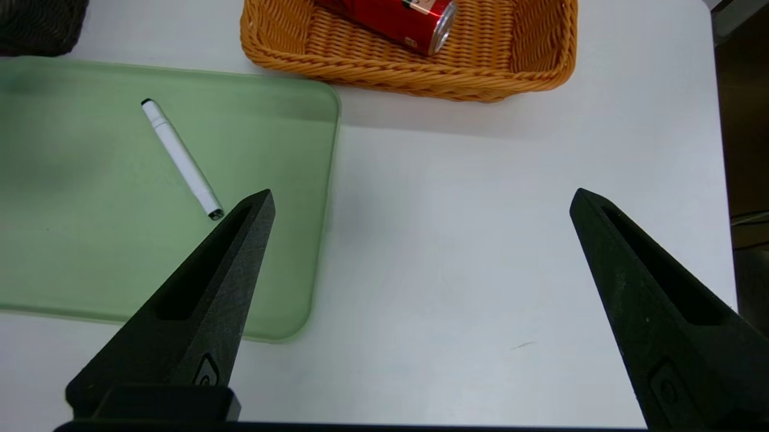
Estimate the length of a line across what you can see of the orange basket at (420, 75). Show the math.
True size ≈ 28.9 cm
Opposite edges: (244, 50), (575, 50)
Size in the image = 575 - 244 = 331 px
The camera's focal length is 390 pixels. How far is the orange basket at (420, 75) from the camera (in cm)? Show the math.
Depth = focal length × true size / size in the image = 390 × 28.9 / 331 = 34.1 cm
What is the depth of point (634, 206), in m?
0.394
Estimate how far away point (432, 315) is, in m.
0.369
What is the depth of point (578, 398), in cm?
35.1
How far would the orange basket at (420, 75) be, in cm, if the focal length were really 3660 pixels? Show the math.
Depth = focal length × true size / size in the image = 3660 × 28.9 / 331 = 319.6 cm
